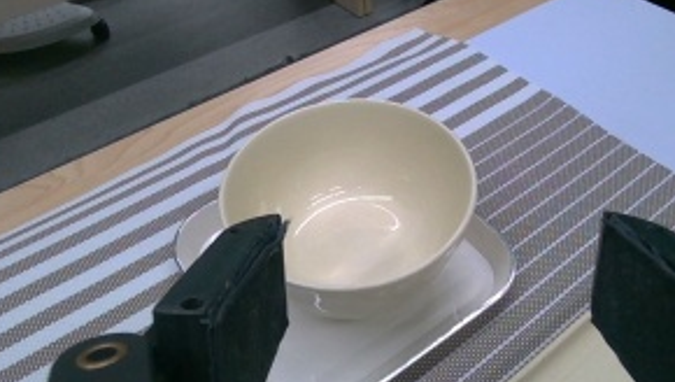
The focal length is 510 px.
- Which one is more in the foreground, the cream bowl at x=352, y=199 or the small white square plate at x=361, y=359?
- the small white square plate
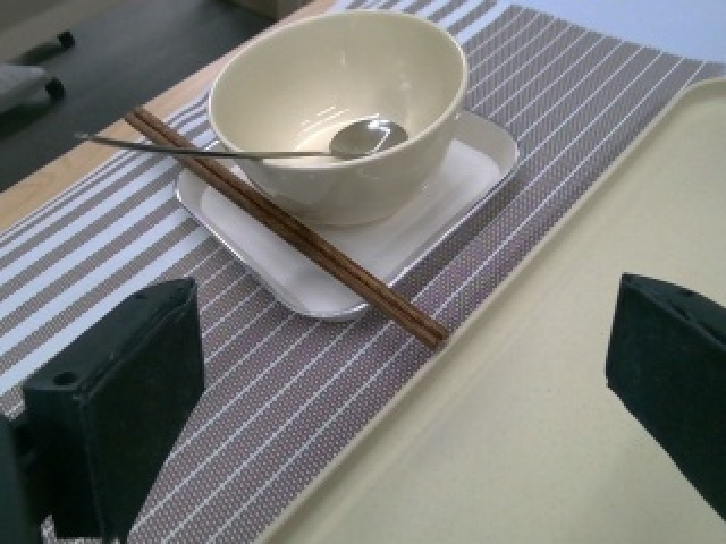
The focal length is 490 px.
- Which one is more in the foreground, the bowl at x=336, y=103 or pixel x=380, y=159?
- pixel x=380, y=159
